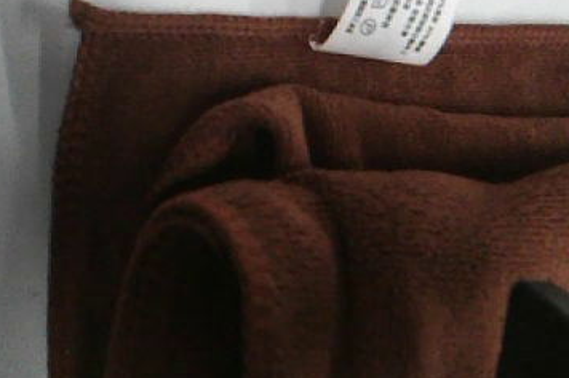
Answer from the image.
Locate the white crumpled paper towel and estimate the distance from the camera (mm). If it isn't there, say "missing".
missing
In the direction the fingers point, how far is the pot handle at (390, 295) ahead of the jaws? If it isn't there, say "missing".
missing
